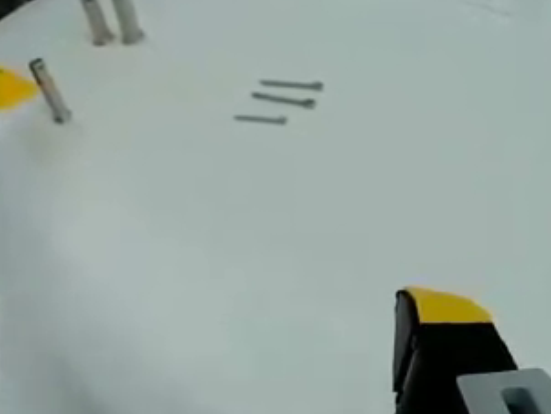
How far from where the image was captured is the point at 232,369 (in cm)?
18.0

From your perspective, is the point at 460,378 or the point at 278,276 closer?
the point at 460,378

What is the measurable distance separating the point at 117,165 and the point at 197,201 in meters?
0.074

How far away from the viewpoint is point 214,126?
28.3cm

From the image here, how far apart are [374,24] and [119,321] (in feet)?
1.158

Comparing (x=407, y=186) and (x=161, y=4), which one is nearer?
(x=407, y=186)

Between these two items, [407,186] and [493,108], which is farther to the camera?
[493,108]

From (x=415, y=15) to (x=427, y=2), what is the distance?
1.77 inches

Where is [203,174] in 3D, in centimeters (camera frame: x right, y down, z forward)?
(-4.8, -2.2, 25.5)

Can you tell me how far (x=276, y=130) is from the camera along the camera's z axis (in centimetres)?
27.7

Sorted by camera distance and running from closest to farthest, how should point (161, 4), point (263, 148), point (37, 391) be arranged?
1. point (37, 391)
2. point (263, 148)
3. point (161, 4)

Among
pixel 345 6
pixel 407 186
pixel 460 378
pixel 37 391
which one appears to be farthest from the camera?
pixel 345 6

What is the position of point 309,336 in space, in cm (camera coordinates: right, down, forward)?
(1.9, 6.6, 18.9)

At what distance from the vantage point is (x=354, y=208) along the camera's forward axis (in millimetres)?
234

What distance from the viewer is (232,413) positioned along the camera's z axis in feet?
0.549

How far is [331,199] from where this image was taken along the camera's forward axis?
0.239 meters

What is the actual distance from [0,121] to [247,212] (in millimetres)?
275

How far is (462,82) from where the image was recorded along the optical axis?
29.7 cm

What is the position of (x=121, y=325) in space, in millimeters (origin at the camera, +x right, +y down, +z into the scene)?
(-79, 68, 194)

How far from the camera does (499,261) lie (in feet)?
0.667

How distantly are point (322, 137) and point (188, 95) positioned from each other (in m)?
0.120

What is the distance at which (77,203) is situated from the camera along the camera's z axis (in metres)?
0.244

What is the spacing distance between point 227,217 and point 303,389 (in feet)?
0.369
